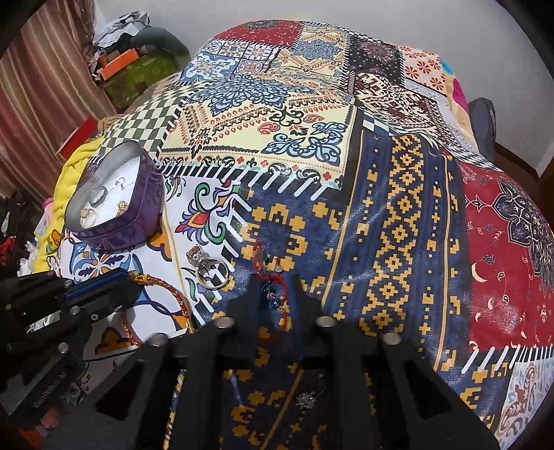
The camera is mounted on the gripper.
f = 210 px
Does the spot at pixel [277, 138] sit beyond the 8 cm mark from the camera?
Yes.
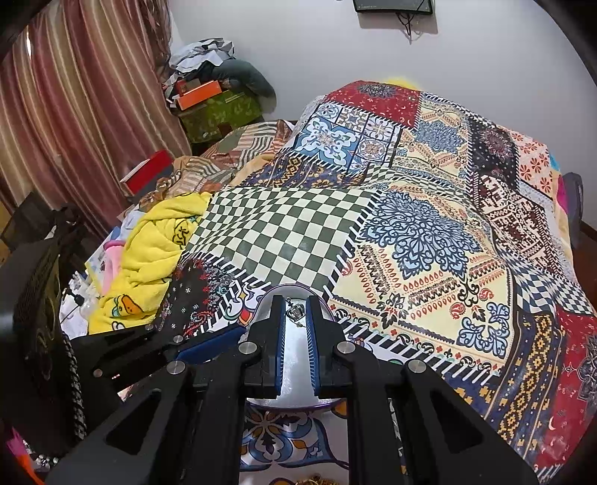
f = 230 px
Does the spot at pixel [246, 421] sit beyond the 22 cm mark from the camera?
No.
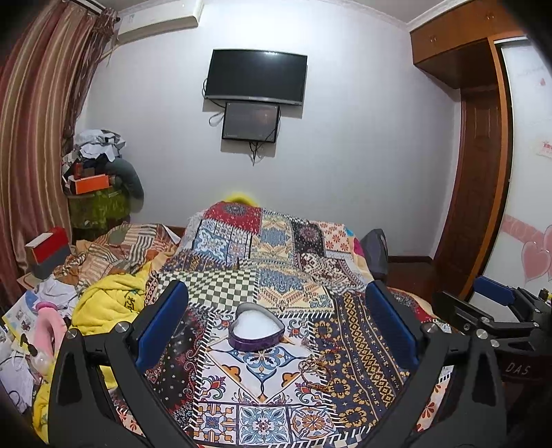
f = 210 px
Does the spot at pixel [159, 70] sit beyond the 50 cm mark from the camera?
Yes.
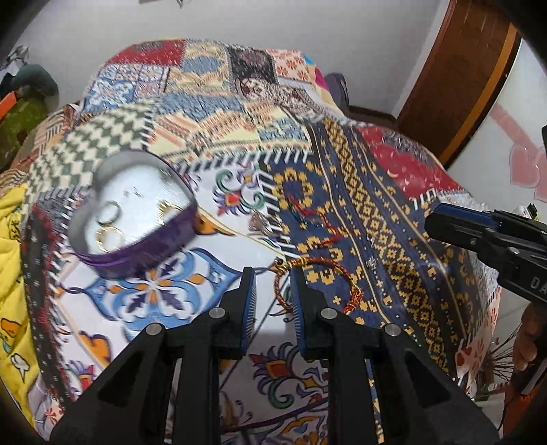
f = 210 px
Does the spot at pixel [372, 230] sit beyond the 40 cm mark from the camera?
No.
